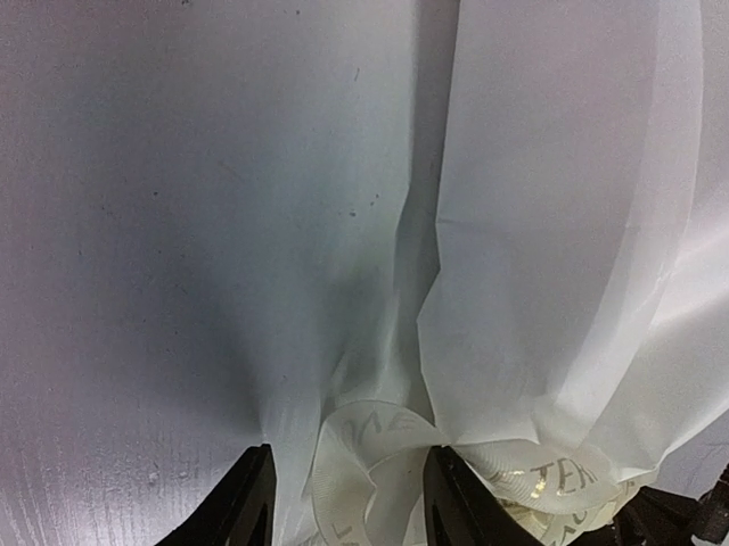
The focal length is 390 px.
Check which of pixel (387,51) and pixel (293,476) is farther from the camera. Reply in plain English.
Pixel (293,476) is the more distant one.

Check which of pixel (416,304) and pixel (492,215) is farther from the camera. Reply in plain English.
Pixel (416,304) is the more distant one.

I'd like to know the distance between pixel (492,215) and pixel (183,170). Answer in centimeters. Roughly is fine. Reply in plain English.
Looks like 7 centimeters.

what is distance between pixel (293,476) and pixel (56,490)
Answer in centimeters. Roughly is fine. Reply in plain English.
My estimate is 7 centimeters.

how far is pixel (513,270) from pixel (416,304) in real life
Answer in centimeters. Roughly is fine. Reply in plain English.
Approximately 4 centimeters.

What is the depth value of pixel (513,270), in centimeters? Roughly is fine. Reply in plain English.
Pixel (513,270) sits about 8 centimeters away.

Estimate the camera's range to pixel (56,490). Answer in centimeters. Roughly is fine. Reply in plain English.
Maybe 7 centimeters.

